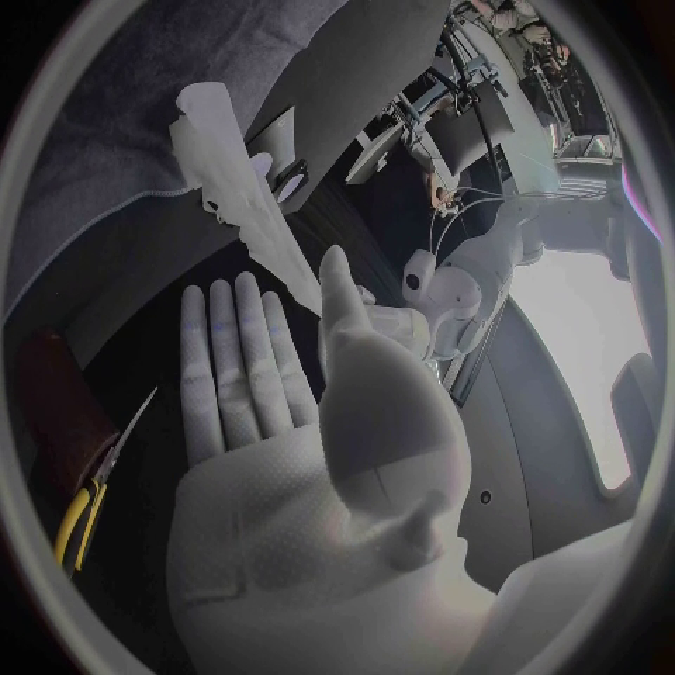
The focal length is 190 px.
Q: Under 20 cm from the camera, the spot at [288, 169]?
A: No.
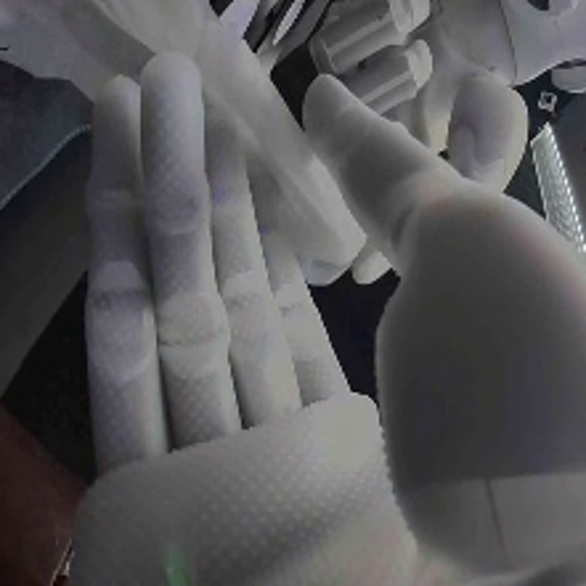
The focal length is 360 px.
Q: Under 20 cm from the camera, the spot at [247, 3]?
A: No.
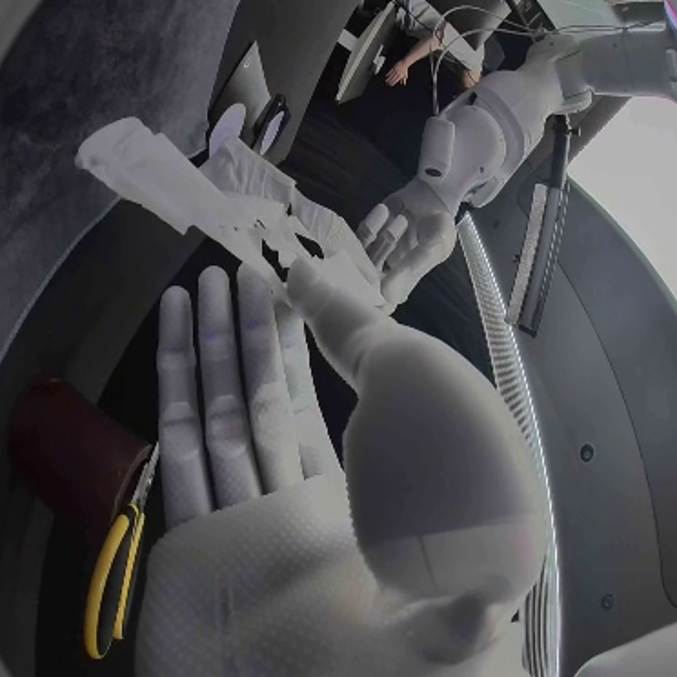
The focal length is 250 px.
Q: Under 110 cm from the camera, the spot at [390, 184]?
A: No.
